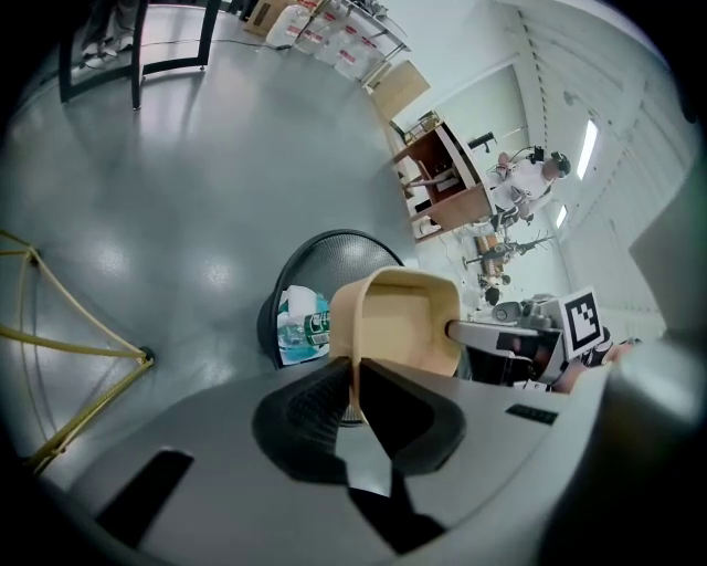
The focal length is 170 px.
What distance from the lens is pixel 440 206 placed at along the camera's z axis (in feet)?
2.705

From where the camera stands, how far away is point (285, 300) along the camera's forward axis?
1.173ft

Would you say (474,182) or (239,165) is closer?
(239,165)

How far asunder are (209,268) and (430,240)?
202.0 centimetres

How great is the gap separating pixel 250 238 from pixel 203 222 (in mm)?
116

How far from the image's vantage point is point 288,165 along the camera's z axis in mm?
474

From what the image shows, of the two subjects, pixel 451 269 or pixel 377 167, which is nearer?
pixel 377 167

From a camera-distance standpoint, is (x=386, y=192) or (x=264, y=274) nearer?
(x=264, y=274)

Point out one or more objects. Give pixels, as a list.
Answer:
- bin (333, 249)

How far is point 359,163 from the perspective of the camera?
0.748 m

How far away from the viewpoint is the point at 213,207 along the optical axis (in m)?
0.310

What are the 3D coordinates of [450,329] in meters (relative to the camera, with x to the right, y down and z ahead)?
(0.110, 0.056, 0.169)

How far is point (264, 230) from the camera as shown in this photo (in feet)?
1.268

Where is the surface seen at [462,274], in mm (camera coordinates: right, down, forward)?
(1885, -107, 2574)

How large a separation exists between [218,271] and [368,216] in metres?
0.577

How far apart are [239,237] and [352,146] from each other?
31.37 inches

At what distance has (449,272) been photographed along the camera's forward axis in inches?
81.23

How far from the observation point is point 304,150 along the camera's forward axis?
53.1 cm
